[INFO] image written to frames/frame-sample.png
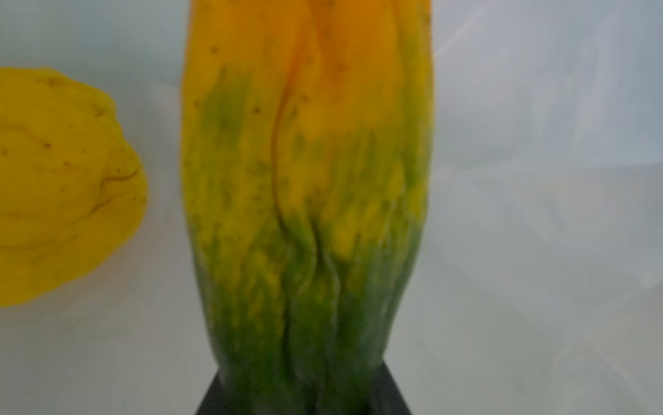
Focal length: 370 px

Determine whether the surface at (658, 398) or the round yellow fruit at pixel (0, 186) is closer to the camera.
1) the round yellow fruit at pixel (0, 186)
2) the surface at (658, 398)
1
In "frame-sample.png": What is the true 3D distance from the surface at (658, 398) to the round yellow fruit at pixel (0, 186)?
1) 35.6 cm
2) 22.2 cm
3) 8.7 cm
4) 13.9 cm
1
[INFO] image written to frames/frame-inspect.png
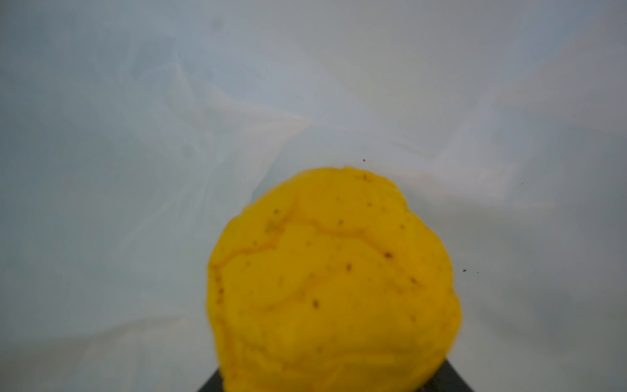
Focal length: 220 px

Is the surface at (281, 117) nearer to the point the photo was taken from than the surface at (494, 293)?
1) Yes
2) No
2
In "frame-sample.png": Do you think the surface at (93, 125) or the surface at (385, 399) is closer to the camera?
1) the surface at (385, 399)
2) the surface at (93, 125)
1
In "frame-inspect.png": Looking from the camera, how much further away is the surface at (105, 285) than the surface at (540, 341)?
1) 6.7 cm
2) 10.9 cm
1
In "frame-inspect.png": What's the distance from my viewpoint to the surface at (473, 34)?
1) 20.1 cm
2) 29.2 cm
2
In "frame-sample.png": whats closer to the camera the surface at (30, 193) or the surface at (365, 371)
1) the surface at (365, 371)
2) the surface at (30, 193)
1
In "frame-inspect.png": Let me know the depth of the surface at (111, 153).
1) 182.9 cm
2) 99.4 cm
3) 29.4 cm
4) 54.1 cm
3
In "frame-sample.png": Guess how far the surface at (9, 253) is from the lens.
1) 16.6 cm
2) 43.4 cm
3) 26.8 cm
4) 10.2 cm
4
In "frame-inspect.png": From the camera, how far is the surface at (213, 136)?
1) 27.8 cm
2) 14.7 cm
1
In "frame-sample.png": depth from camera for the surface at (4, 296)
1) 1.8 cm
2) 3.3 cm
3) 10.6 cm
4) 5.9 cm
3
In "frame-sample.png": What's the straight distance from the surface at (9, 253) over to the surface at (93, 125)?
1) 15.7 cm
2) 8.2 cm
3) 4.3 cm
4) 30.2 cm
3
